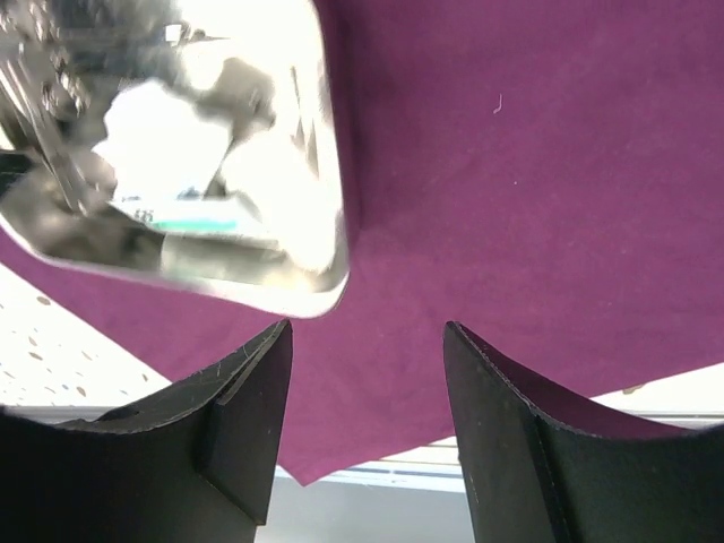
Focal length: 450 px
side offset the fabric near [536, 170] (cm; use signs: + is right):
8.0
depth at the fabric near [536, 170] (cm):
21.1
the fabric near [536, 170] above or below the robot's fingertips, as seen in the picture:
above
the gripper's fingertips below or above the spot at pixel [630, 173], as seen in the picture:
below
